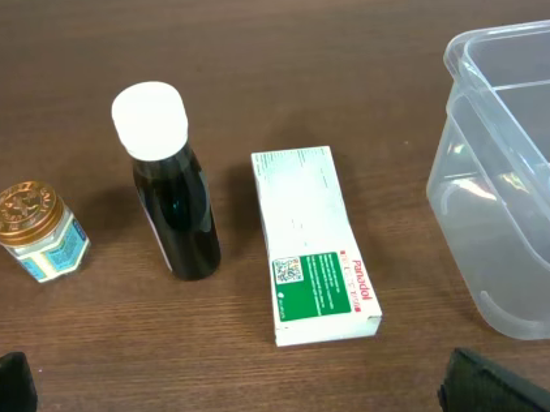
With respect to the white-and-green carton at (326, 305), the fingertips show up on the left side of the frame.
To line the white cap at (146, 110) up with the gripper, the robot's other arm would have to move it in this image to the right.
The horizontal direction the small jar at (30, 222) must move in the image to reach the white-and-green carton at (326, 305) is right.
